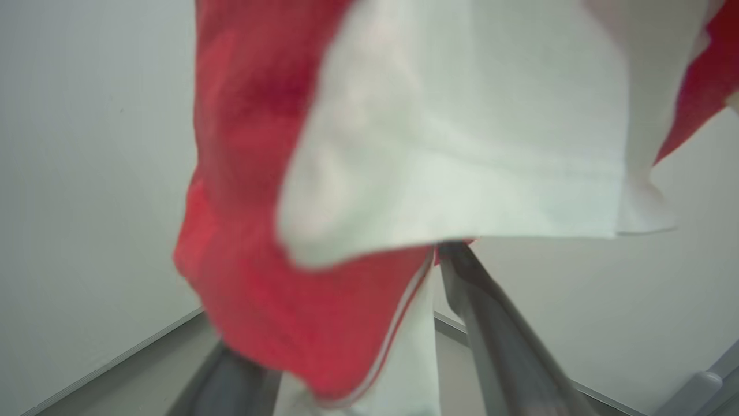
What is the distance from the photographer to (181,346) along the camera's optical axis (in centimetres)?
63.2

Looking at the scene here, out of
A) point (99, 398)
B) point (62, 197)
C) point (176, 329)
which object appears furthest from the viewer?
point (176, 329)

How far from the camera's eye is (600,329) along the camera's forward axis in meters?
0.522

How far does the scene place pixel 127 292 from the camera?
49.9 cm

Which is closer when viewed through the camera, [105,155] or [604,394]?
[105,155]

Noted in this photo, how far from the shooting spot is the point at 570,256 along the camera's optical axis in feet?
1.688

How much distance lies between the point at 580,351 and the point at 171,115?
88.0 cm

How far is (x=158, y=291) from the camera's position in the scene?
0.550 m

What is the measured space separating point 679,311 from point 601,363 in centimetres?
17.3

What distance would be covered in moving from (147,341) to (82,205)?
32.5 centimetres

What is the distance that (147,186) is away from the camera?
47.1 centimetres

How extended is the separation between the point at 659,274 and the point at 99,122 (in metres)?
0.902

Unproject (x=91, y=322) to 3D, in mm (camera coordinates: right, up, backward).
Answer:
(-477, -198, -463)

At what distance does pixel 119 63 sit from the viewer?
386 millimetres

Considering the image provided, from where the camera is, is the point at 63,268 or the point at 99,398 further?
the point at 99,398

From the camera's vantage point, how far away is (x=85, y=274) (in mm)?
435

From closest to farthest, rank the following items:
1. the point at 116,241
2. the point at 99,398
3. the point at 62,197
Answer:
the point at 62,197, the point at 116,241, the point at 99,398

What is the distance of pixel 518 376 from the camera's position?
0.057 metres

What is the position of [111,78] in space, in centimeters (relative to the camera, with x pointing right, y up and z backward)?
(-36.6, 18.3, -38.4)

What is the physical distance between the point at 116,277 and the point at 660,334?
0.957 m

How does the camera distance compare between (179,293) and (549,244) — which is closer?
(549,244)

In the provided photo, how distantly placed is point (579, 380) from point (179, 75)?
3.100 feet

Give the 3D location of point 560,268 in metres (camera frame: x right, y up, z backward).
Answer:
(0.364, -0.116, -0.528)
